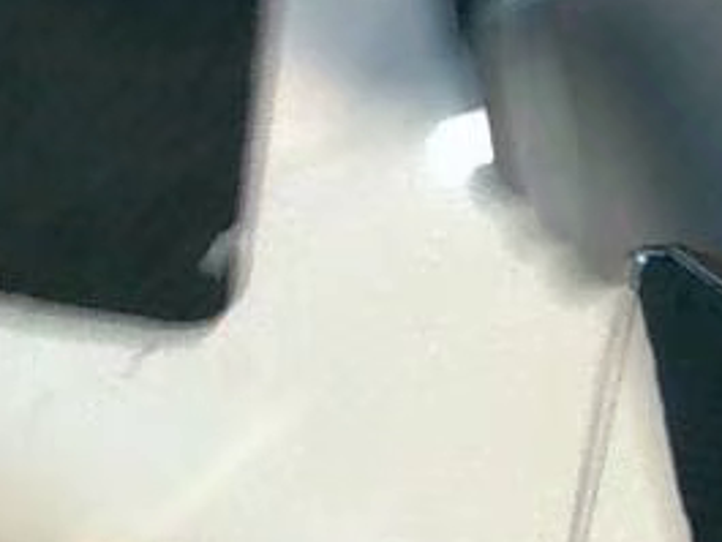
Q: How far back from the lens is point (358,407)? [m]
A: About 0.661 meters
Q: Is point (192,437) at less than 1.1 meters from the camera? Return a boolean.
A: True
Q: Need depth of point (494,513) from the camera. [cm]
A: About 68.5 centimeters
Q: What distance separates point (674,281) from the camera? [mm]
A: About 112 millimeters
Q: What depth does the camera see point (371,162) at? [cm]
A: About 60.9 centimeters
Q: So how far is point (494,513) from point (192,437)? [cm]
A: About 18.5 centimeters
